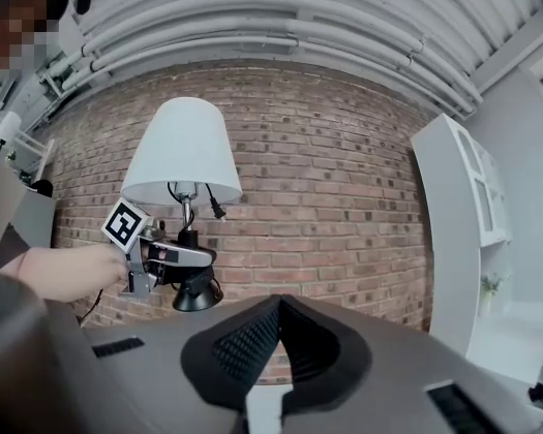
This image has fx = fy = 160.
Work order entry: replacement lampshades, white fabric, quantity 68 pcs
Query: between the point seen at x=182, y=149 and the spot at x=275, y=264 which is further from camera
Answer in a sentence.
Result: The spot at x=275, y=264 is further.
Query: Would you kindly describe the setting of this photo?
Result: It is an indoor room with a red brick wall and white pipes running along the ceiling.
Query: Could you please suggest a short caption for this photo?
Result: Gripper view of a lamp by a brick wall
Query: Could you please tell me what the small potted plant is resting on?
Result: A shelf of the white cabinet
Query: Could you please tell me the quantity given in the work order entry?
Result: 68 pcs
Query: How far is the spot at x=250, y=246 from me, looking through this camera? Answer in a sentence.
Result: The depth is 0.580 m.
